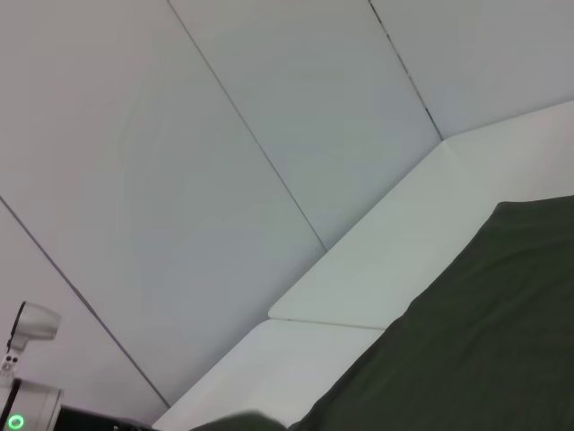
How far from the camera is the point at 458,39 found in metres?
0.972

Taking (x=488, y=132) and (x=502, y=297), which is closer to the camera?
(x=502, y=297)

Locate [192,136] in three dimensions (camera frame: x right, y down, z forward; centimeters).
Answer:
(-15.7, -12.7, 85.7)

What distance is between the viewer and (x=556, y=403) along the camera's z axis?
408 millimetres

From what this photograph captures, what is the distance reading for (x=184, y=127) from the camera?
850 millimetres

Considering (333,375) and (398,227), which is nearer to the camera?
(333,375)

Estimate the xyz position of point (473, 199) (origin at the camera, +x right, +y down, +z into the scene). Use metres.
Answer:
(0.267, -0.025, 0.803)

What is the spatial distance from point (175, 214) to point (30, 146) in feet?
0.714

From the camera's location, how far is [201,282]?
85.3cm

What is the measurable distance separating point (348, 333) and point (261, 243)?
0.291m

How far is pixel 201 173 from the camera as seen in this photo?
33.98 inches

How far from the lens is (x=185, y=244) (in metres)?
0.842

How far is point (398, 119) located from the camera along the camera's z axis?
1079 mm

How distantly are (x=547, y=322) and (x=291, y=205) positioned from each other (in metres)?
0.534

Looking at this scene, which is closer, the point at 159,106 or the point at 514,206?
the point at 514,206

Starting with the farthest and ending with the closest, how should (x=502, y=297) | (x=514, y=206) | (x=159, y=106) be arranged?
1. (x=159, y=106)
2. (x=514, y=206)
3. (x=502, y=297)

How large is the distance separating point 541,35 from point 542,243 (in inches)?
17.39

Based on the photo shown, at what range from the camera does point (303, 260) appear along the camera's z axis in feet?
3.163

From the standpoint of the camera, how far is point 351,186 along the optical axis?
1.025 metres

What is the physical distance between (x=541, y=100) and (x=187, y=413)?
76.9 centimetres

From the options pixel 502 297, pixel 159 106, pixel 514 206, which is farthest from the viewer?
pixel 159 106

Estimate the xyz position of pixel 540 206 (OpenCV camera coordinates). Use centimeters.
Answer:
(30.7, -1.3, 67.7)
